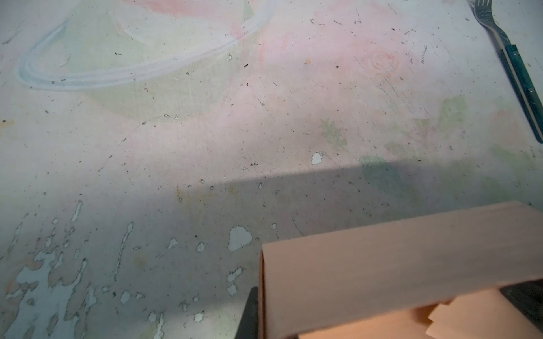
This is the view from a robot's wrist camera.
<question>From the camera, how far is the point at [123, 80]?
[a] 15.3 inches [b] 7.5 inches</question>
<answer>[b]</answer>
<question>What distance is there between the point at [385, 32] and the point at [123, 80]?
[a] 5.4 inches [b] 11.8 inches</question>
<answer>[b]</answer>
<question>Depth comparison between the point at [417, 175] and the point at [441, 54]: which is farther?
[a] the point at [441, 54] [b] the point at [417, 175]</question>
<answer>[a]</answer>
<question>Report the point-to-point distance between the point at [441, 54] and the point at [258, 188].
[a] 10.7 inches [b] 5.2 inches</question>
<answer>[a]</answer>
